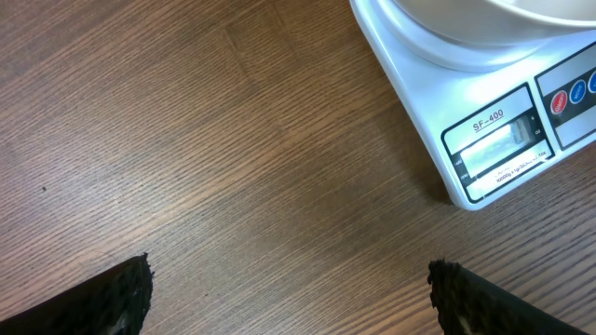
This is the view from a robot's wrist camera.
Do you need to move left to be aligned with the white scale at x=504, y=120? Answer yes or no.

no

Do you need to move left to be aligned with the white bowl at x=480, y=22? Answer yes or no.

no

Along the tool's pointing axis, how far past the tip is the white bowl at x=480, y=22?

Something like 65 mm.

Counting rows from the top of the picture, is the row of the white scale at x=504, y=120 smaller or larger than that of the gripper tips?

The row number is smaller for the white scale at x=504, y=120.

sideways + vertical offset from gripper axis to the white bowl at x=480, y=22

It's 75 mm right and 72 mm up in the gripper's frame.

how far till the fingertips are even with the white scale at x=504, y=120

Still 119 mm.

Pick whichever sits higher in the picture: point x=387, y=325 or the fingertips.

The fingertips are higher in the picture.

